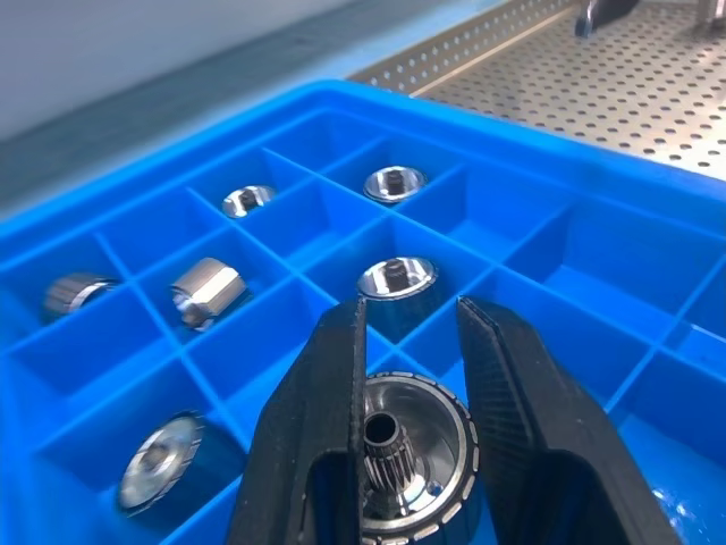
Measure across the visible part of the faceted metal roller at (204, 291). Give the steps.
Actual size: about 2.8 cm
Opposite edges: (182, 314), (229, 267)
Apparent size = sqrt((229 - 182)^2 + (314 - 267)^2) = 66 px
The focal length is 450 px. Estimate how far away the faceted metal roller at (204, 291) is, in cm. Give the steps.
Distance = focal length * actual size / apparent size = 450 * 2.8 / 66 = 19.1 cm
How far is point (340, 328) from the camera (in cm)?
8.0
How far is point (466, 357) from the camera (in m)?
0.093
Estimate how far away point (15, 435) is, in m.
0.129
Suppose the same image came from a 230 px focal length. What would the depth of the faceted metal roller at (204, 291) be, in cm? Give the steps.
Distance = focal length * actual size / apparent size = 230 * 2.8 / 66 = 9.8 cm
